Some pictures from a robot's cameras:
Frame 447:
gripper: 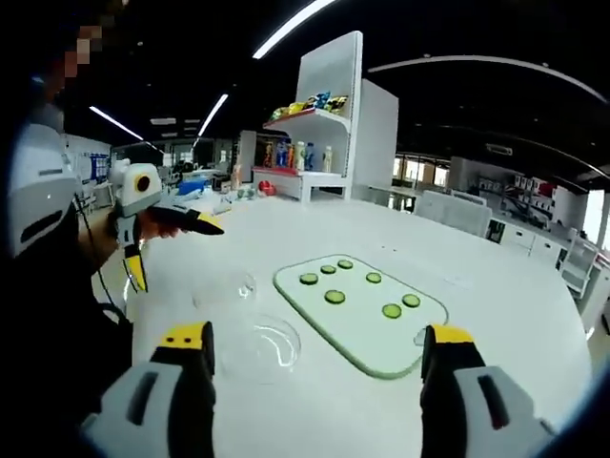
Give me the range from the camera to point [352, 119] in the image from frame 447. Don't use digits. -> One hundred nineteen centimetres.
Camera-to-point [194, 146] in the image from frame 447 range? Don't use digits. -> Five hundred sixty-two centimetres.
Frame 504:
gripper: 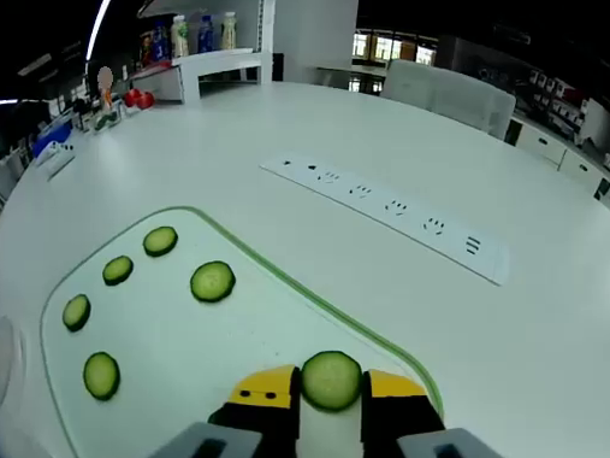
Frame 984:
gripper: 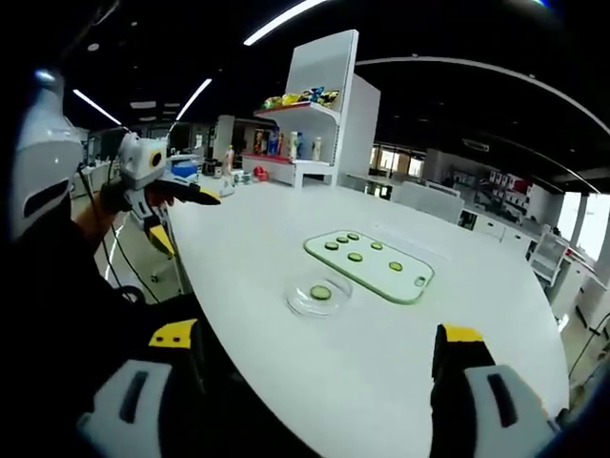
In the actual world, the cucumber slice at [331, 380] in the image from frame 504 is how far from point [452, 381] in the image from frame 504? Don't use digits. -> Eight centimetres.
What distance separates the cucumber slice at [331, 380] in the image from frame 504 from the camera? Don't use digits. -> Eleven centimetres.
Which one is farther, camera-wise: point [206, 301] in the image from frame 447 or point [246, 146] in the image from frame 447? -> Point [246, 146] in the image from frame 447.
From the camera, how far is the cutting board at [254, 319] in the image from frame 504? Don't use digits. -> Fourteen centimetres.
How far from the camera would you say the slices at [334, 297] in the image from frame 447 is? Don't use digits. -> Thirty-one centimetres.
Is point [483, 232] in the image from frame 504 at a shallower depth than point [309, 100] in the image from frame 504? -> Yes.
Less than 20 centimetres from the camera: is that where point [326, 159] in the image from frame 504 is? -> No.
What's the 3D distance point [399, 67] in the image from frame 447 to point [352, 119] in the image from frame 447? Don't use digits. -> Two hundred sixty-four centimetres.
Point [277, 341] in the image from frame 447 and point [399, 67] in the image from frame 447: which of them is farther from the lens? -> Point [399, 67] in the image from frame 447.
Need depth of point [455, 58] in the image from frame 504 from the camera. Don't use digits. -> Three hundred eighty-two centimetres.
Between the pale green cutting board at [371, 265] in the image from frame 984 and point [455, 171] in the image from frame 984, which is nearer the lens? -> The pale green cutting board at [371, 265] in the image from frame 984.
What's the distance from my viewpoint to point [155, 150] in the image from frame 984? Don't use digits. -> Twenty-one centimetres.
